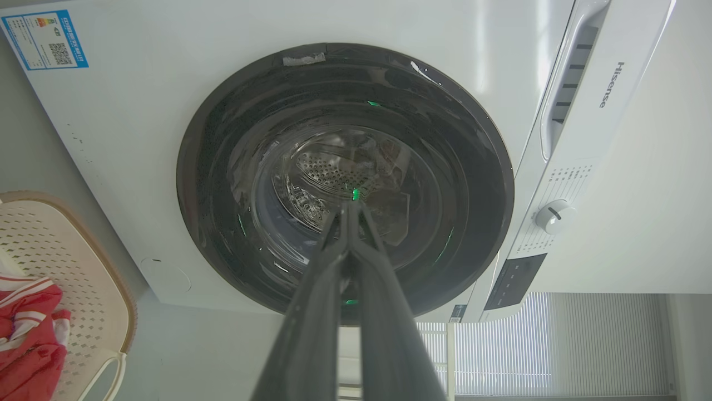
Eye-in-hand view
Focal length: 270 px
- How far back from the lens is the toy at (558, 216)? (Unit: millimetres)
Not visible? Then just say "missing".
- missing
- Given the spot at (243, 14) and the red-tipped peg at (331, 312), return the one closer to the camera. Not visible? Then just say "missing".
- missing
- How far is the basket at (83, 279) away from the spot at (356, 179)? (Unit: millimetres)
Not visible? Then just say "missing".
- roughly 438 mm
